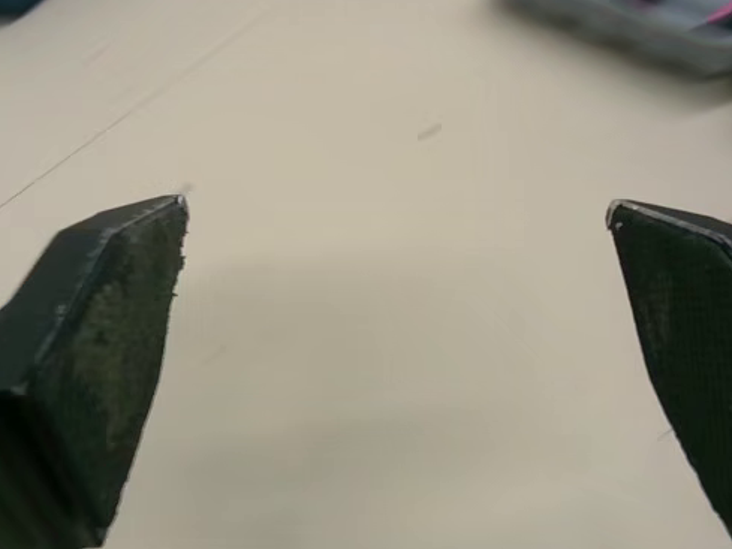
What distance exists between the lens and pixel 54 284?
0.063m

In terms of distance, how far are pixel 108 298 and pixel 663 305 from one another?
0.074 metres

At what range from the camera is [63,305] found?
0.199ft

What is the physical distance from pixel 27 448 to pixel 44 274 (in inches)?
0.74

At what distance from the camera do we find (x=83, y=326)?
0.062 meters

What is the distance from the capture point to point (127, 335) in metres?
0.073

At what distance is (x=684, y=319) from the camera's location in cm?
7.7

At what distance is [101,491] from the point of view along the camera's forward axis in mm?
67

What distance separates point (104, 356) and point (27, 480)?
14 mm

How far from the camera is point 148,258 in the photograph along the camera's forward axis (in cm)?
8.0

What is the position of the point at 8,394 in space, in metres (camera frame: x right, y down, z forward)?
(-0.033, 0.011, 0.054)

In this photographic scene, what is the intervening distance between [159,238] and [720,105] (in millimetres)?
225

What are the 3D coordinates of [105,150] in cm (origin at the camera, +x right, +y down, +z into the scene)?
(-12.0, -5.7, 26.4)

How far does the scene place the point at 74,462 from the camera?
6.2 cm

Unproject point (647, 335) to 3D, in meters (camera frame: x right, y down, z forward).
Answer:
(0.043, 0.009, 0.088)

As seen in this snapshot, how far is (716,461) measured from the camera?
0.236ft

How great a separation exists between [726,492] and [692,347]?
0.018 meters

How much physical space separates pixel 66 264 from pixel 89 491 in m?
0.026
